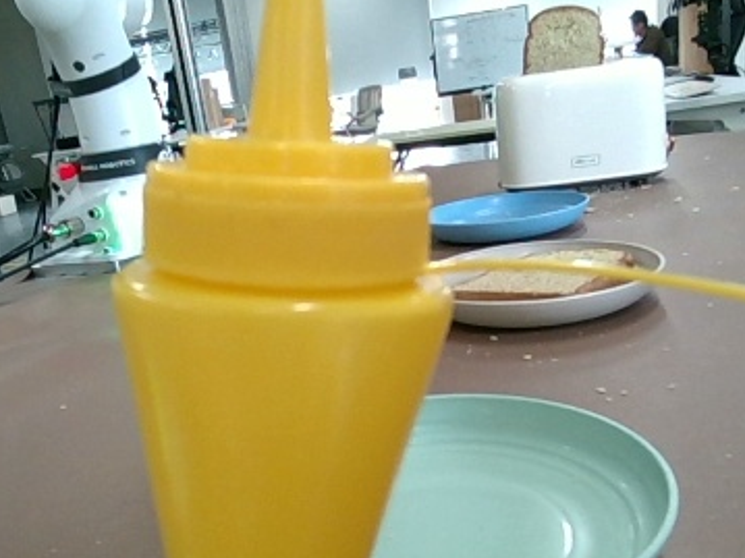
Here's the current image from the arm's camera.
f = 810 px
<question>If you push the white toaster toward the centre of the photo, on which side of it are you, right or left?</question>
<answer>right</answer>
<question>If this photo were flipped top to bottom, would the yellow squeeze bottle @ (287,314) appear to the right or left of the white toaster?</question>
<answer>left</answer>
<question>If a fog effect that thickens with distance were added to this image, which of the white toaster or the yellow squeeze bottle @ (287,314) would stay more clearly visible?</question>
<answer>the yellow squeeze bottle</answer>
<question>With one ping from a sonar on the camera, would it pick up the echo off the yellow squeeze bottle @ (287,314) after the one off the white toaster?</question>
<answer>no</answer>
